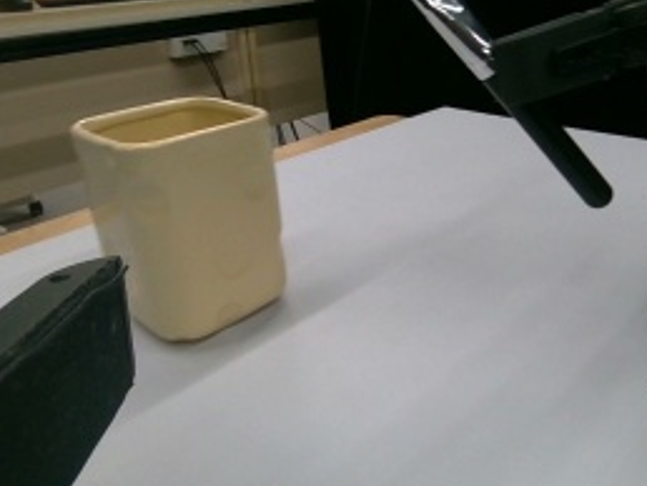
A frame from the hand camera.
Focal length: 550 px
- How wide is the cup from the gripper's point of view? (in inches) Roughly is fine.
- approx. 4 in
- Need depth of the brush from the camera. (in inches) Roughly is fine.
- approx. 8 in
